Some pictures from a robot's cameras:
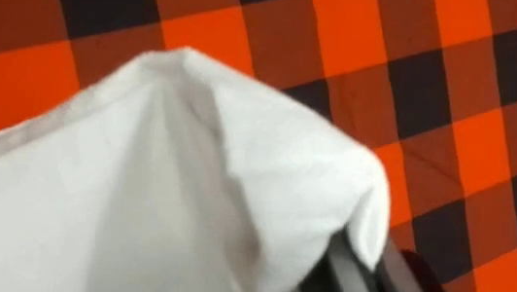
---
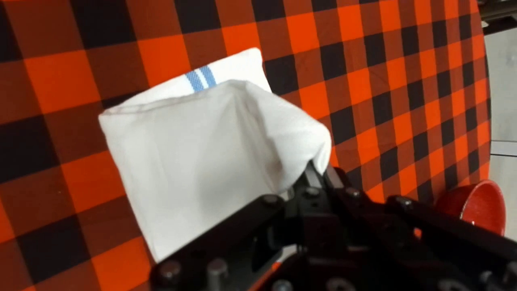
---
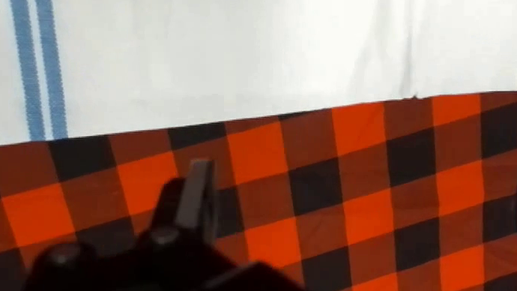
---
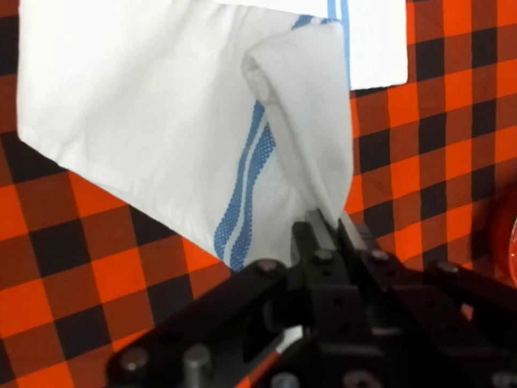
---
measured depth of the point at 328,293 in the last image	103 millimeters
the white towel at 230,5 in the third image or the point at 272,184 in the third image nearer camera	the white towel at 230,5 in the third image
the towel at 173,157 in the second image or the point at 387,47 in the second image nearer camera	the towel at 173,157 in the second image
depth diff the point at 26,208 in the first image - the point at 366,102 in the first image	-114 millimeters
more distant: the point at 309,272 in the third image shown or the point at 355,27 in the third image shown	the point at 309,272 in the third image shown
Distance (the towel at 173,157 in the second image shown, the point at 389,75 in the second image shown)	329 millimeters
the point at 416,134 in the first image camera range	372 millimeters
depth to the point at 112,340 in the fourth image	361 millimeters
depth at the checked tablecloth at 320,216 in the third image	438 millimeters
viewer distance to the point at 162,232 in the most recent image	358 millimeters
